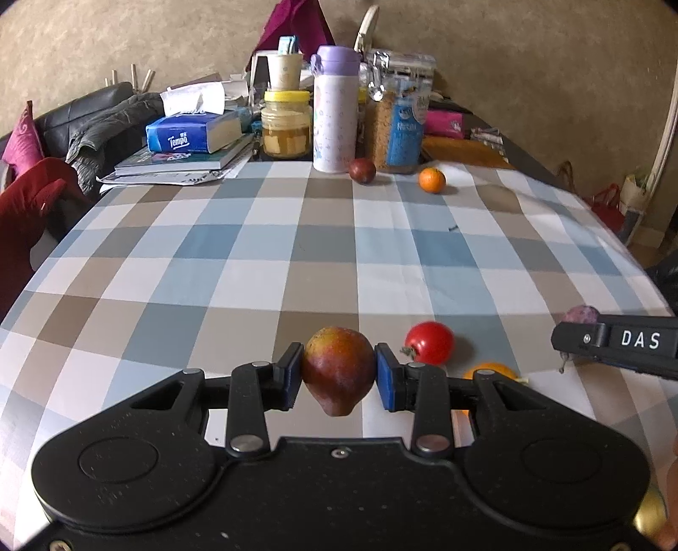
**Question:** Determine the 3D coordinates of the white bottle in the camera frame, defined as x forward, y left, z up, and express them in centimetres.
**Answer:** (35.0, 0.8, 27.7)

